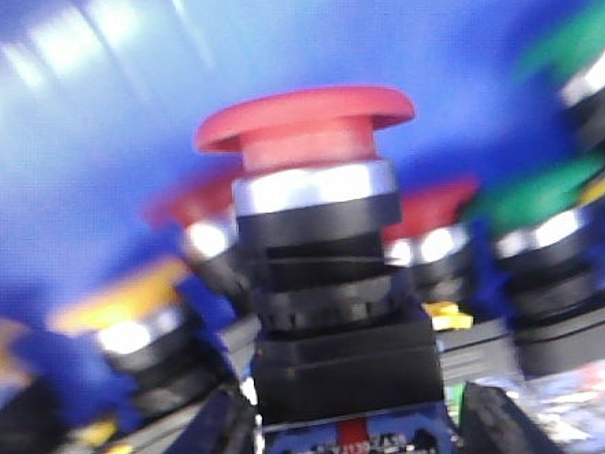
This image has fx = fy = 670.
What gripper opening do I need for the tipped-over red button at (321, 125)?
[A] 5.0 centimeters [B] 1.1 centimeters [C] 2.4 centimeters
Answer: [B]
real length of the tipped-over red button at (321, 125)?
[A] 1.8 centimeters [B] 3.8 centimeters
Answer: [B]
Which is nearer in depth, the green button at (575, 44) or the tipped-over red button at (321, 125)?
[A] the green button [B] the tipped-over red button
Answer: [B]
